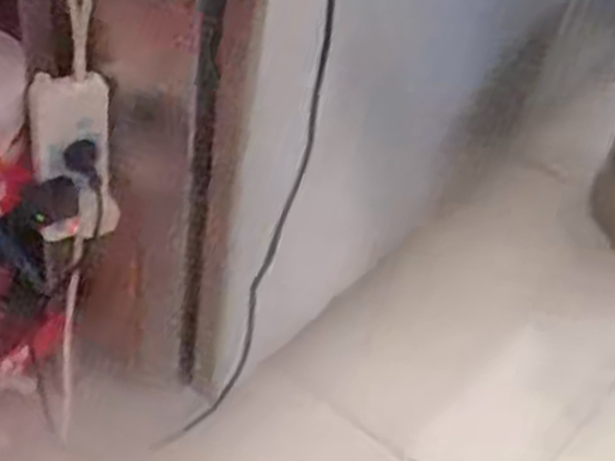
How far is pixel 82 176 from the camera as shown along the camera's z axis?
102.8cm

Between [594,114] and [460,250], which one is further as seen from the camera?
[460,250]

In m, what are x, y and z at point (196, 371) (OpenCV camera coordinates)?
(-0.144, 0.181, 1.313)

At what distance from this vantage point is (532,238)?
1684 mm

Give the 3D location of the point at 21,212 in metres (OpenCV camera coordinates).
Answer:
(-0.298, -0.017, 1.035)

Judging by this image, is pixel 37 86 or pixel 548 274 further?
pixel 548 274

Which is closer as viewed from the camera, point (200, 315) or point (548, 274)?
point (200, 315)

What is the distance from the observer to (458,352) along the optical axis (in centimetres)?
182.7

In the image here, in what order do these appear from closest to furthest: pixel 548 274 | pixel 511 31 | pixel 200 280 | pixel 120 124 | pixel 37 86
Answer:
pixel 37 86, pixel 120 124, pixel 200 280, pixel 511 31, pixel 548 274

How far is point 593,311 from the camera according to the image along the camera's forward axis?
1731 millimetres

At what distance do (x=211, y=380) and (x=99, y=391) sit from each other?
7.04 inches

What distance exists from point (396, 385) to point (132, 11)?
107.8 centimetres

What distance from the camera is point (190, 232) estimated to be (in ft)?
3.942

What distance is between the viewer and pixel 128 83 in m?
1.061

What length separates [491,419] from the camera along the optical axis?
1.845m

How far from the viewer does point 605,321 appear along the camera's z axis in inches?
68.03

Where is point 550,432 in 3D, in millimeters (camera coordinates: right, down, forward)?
(384, 329, 1827)

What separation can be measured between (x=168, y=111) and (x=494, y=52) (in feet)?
1.713

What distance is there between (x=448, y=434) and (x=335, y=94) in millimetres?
677

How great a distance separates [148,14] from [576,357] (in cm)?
106.8

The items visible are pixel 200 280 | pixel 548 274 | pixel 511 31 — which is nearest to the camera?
pixel 200 280

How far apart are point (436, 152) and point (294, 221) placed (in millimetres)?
271

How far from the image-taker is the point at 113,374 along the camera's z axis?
135.5 cm
